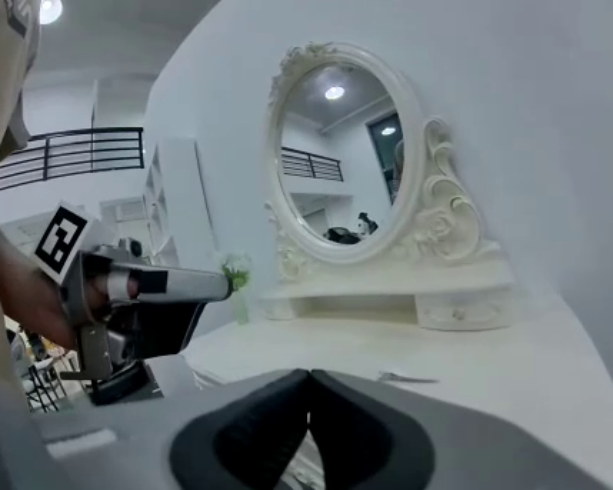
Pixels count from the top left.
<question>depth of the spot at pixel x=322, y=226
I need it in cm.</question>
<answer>72.6 centimeters</answer>
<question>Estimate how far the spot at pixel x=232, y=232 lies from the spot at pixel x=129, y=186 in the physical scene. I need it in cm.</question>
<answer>284.2 centimeters</answer>
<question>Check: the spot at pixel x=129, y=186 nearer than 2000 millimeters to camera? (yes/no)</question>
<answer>No</answer>
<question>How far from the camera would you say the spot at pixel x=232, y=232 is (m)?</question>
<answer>1.146 meters</answer>
